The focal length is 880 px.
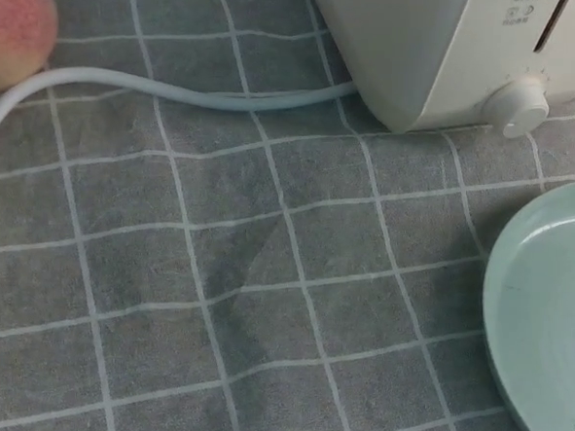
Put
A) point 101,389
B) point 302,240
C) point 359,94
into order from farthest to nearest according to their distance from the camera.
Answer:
point 359,94 > point 302,240 > point 101,389

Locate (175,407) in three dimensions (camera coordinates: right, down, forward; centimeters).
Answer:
(-4.6, 7.9, 36.2)

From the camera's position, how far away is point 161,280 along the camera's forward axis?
1.283 feet

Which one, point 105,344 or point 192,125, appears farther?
point 192,125

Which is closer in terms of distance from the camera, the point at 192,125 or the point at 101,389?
the point at 101,389

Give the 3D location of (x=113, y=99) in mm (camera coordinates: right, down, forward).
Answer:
(-83, -55, 437)

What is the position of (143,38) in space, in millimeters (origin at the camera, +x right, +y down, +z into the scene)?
(-73, -90, 467)

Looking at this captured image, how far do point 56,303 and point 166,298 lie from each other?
0.149ft

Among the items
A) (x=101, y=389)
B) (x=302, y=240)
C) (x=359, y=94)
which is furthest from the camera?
(x=359, y=94)

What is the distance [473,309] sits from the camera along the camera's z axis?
0.422 metres

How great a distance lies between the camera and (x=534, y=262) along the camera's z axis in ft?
1.438

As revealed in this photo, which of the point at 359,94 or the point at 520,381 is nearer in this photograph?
the point at 520,381

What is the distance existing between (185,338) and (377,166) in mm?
138

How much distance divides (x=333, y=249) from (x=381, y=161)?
0.060 metres

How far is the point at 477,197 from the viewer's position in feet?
1.504

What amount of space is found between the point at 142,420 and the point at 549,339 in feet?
0.647

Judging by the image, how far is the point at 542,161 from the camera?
1.571ft

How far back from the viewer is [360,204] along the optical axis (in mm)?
438

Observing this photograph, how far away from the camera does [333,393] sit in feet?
1.247

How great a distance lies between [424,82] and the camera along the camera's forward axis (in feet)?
1.348

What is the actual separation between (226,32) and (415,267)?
16.4cm

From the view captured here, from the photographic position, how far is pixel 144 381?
0.365m

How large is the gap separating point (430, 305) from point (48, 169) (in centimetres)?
18.8
